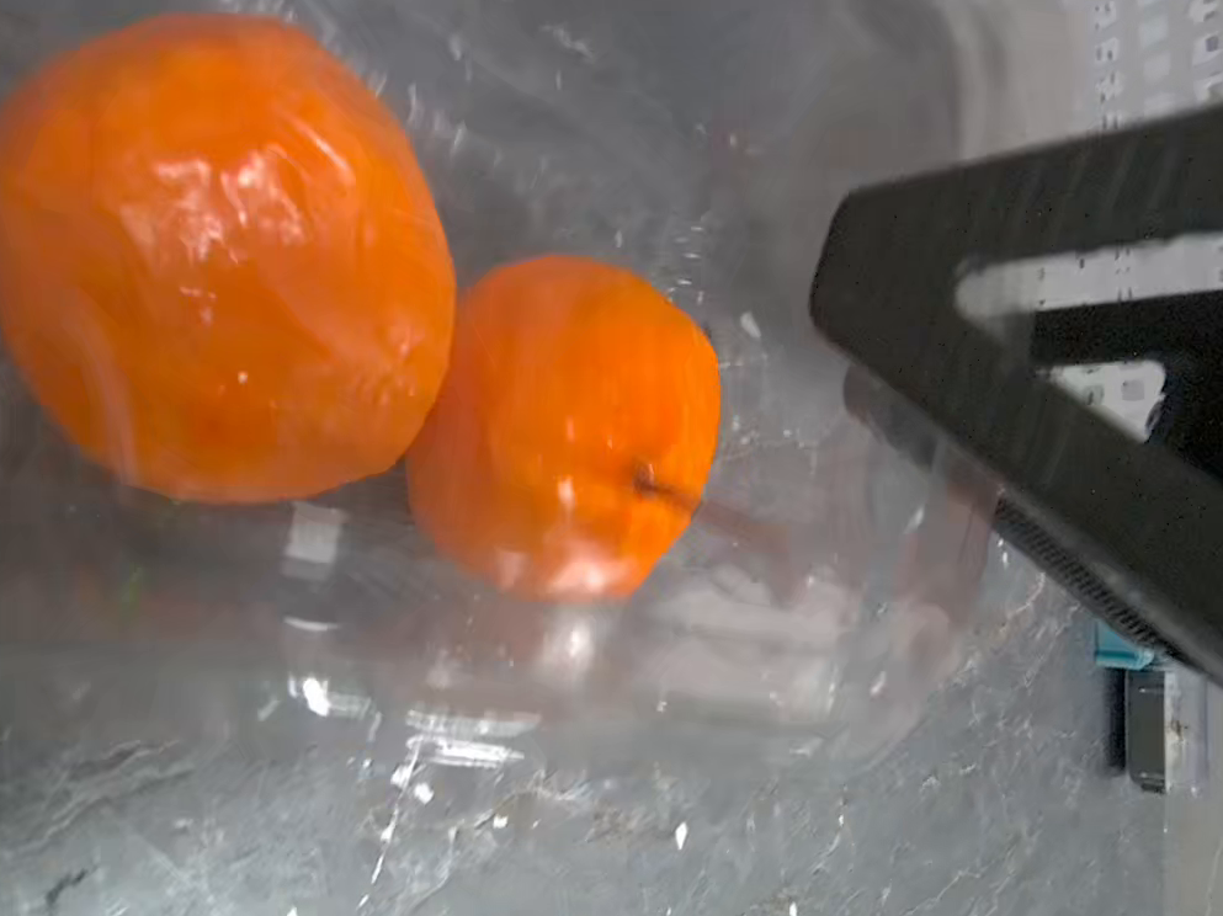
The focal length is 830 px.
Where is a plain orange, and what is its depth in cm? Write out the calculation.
Location: (203, 214)
Edges: (3, 333), (427, 192)
Size in the image = sqrt((427 - 3)^2 + (333 - 192)^2) = 447 px
Real size ≈ 5.3 cm
Depth = focal length * real size / size in the image = 830 * 5.3 / 447 = 9.8 cm
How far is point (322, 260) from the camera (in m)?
0.097
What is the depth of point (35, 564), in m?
0.125
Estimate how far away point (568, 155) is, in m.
0.190
